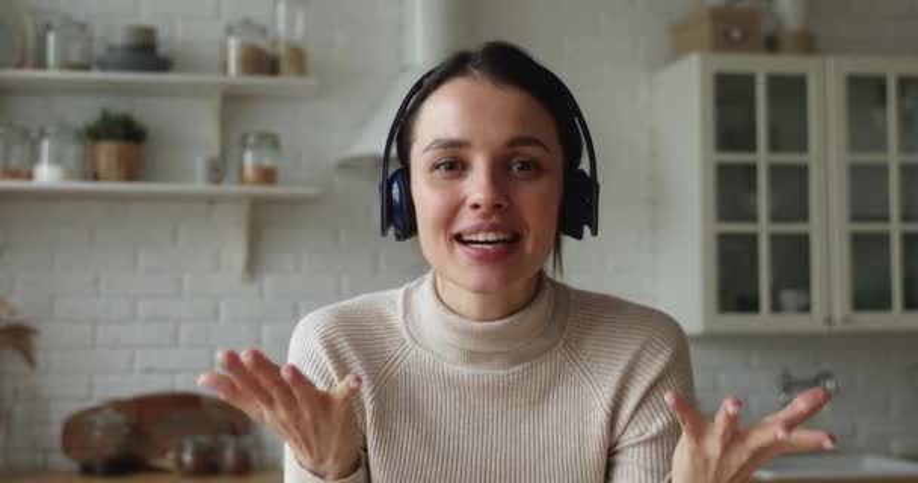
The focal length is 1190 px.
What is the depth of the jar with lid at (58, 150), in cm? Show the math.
Opposite edges: (58, 124), (58, 181)
Actual size ≈ 17.8 cm
Apparent size = 181 - 124 = 57 px
Depth = focal length × actual size / apparent size = 1190 × 17.8 / 57 = 371.6 cm
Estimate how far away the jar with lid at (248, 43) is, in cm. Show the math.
Opposite edges: (248, 18), (248, 75)
Actual size ≈ 18.5 cm
Apparent size = 75 - 18 = 57 px
Depth = focal length × actual size / apparent size = 1190 × 18.5 / 57 = 386.2 cm
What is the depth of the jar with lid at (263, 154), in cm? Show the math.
Opposite edges: (261, 130), (261, 185)
Actual size ≈ 17.4 cm
Apparent size = 185 - 130 = 55 px
Depth = focal length × actual size / apparent size = 1190 × 17.4 / 55 = 376.5 cm
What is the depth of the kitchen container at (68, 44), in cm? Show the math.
Opposite edges: (67, 18), (67, 69)
Actual size ≈ 15.9 cm
Apparent size = 69 - 18 = 51 px
Depth = focal length × actual size / apparent size = 1190 × 15.9 / 51 = 371.0 cm
